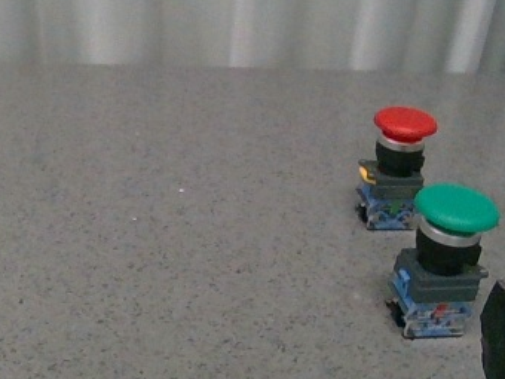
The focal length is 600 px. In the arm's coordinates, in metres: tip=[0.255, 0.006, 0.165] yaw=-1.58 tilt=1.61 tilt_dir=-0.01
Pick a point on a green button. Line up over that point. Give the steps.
Green button: at (455, 211)
Where the gripper would land: below the picture
Gap right in the picture ≈ 0.123 m
Gap up in the picture ≈ 0.155 m
Picture right, in the arm's axes = (cos(yaw), sin(yaw)) = (cos(-1.58), sin(-1.58)) = (-0.009, -1.000)
Picture up, in the arm's axes = (-sin(yaw), cos(yaw)) = (1.000, -0.009)
Move = gap right × picture right + gap up × picture up = 0.123 × (-0.009, -1.000) + 0.155 × (1.000, -0.009) = (0.154, -0.124) m
New position = tip + move = (0.255, 0.006) + (0.154, -0.124) = (0.409, -0.118) m
Distance to move = √(0.154² + (-0.124)²) = 0.198 m
Lined up before moving (within 0.02 m)? 0.198 ≥ 0.02, so no
